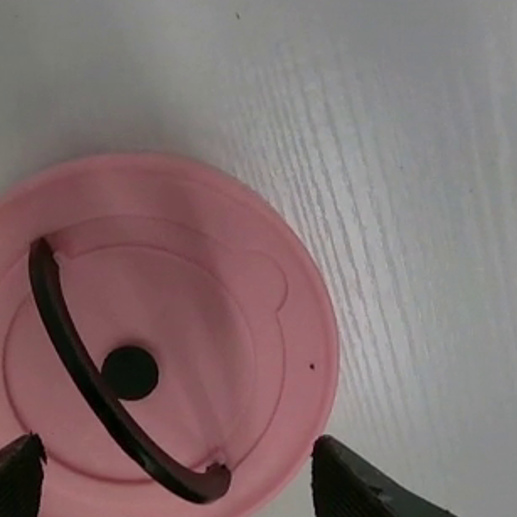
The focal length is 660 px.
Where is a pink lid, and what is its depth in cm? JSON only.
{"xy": [186, 277], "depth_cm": 18.8}
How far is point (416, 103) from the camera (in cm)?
18.7
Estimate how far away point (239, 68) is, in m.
0.182
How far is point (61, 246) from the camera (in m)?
0.182
